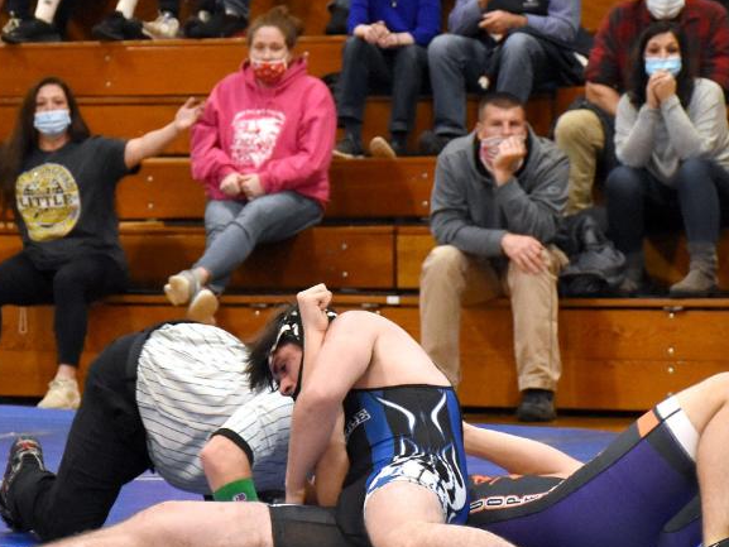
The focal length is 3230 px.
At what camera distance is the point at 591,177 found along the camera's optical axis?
631 inches

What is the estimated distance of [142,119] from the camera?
1869 centimetres

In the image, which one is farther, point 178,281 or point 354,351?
point 178,281

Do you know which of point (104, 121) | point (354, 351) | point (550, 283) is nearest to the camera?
point (354, 351)

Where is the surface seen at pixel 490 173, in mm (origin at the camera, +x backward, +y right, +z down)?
(-14945, 585, -462)

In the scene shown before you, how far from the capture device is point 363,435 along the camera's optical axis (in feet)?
24.1

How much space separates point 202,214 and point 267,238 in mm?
1444

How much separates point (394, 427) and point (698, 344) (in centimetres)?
770

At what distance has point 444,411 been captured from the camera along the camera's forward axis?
291 inches

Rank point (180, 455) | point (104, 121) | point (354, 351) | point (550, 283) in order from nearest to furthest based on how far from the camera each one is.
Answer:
point (354, 351)
point (180, 455)
point (550, 283)
point (104, 121)

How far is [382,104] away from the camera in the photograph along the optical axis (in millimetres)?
17875

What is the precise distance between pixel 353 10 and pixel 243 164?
1.40 metres

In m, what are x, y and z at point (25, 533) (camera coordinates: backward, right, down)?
(-9.18, -0.96, 0.74)

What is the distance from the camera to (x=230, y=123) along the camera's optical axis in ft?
54.3

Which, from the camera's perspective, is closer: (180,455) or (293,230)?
(180,455)

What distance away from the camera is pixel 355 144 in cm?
1726

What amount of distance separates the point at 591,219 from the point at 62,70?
16.2 feet

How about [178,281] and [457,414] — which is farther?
[178,281]

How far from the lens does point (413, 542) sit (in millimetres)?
6729

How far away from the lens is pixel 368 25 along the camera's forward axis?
17.2m

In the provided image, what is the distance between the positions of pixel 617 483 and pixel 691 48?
8.77 meters

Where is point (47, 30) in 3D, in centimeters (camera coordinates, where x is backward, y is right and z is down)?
(-1970, -193, -148)

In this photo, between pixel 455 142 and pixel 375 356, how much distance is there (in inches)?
309
